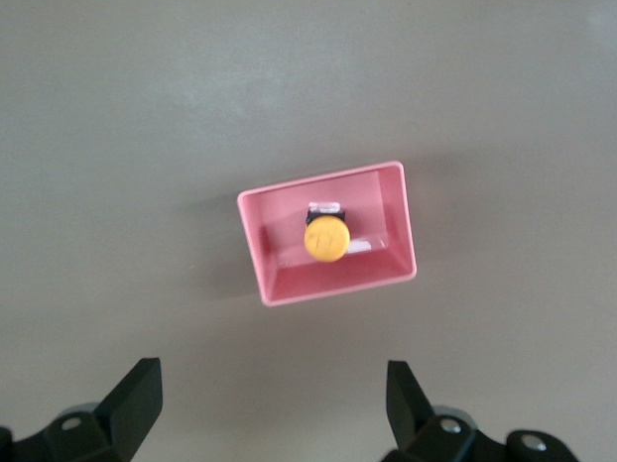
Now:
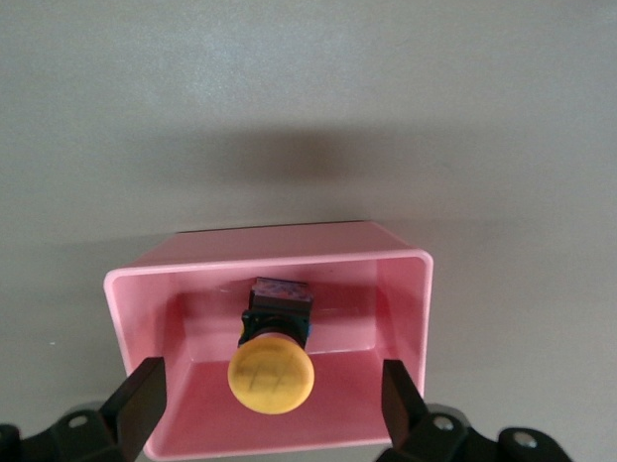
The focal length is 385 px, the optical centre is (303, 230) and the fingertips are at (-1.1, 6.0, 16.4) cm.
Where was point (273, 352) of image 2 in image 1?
[326, 222]
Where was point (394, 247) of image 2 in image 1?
[381, 164]
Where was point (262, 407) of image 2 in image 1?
[324, 256]
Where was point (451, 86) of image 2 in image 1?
[407, 77]
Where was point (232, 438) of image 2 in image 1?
[309, 292]
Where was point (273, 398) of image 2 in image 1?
[329, 249]
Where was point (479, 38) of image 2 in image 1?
[418, 48]
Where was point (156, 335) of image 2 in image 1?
[260, 245]
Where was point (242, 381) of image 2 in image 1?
[312, 242]
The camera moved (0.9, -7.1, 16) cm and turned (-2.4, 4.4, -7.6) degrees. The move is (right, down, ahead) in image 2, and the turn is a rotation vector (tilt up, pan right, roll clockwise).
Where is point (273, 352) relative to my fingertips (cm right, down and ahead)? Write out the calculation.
In image 1: (326, 222)
Lens distortion: small
Without the rotation = (326, 222) rotated by (2.4, -4.4, 7.6) degrees = (298, 207)
Disparity in y = 207 - 352 = -145 px
Pixels from centre = 207 - 230 = -23 px
Depth = (focal length * move down - pixels from centre * move ahead) / disparity = (385 * (-7.1) - (-23) * 16) / (-145) = (-2733.5 - (-368)) / (-145) = -2365.5 / (-145) = 16.3 cm
Right of the camera = (x - centre x) * depth / focal length = (273 - 303) * 16.3 / 385 = -1.3 cm
Down from the camera = (y - centre y) * depth / focal length = (352 - 230) * 16.3 / 385 = 5.2 cm
Offset = (right, down, depth) - fingertips = (-1.3, 5.2, 16.3) - (-1.1, 6.0, 16.4) = (-0.2, -0.8, -0.1) cm
Is that point where the fingertips would close? yes
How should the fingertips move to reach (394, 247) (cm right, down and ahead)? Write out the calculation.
In image 1: (381, 164)
Lens distortion: small
Without the rotation = (381, 164) rotated by (2.4, -4.4, 7.6) degrees = (360, 157)
Disparity in y = 157 - 247 = -90 px
Pixels from centre = 157 - 230 = -73 px
Depth = (focal length * move down - pixels from centre * move ahead) / disparity = (385 * (-7.1) - (-73) * 16) / (-90) = (-2733.5 - (-1168)) / (-90) = -1565.5 / (-90) = 17.4 cm
Right of the camera = (x - centre x) * depth / focal length = (394 - 303) * 17.4 / 385 = 4.1 cm
Down from the camera = (y - centre y) * depth / focal length = (247 - 230) * 17.4 / 385 = 0.8 cm
Offset = (right, down, depth) - fingertips = (4.1, 0.8, 17.4) - (-1.1, 6.0, 16.4) = (5.2, -5.2, 1.0) cm
Is that point where the fingertips would close? no
